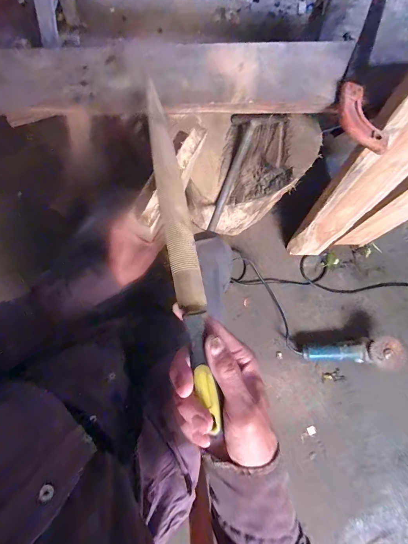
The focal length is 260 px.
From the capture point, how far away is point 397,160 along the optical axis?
59.7cm

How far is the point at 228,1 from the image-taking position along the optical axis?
1.018 metres

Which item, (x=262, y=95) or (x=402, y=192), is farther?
(x=402, y=192)

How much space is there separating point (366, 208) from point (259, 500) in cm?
73.2

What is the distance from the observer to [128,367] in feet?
1.367

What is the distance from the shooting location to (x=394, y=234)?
1.076 m

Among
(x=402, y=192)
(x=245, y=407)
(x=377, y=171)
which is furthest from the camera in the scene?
(x=402, y=192)

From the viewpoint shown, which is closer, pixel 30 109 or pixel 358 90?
pixel 30 109

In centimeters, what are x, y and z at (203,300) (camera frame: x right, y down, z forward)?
(-0.6, 2.4, 26.3)

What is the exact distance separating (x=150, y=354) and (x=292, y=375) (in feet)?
2.460

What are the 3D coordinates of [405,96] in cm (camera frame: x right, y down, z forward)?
(32.8, -30.1, 45.6)

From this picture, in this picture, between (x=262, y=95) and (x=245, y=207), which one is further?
(x=245, y=207)

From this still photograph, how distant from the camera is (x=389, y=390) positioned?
1063 mm

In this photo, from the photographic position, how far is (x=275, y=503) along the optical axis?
260 millimetres

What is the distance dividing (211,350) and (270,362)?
31.52 inches

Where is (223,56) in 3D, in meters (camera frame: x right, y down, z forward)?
(0.035, -0.444, 0.483)

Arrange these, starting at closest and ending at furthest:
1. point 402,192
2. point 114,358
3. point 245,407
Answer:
point 245,407 → point 114,358 → point 402,192

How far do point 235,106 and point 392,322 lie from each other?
102.2cm

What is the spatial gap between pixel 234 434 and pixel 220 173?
0.598m

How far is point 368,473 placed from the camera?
1.127m

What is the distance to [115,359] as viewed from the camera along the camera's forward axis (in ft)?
1.361

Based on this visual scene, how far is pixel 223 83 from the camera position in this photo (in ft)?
1.584

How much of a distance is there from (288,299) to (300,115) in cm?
61.6
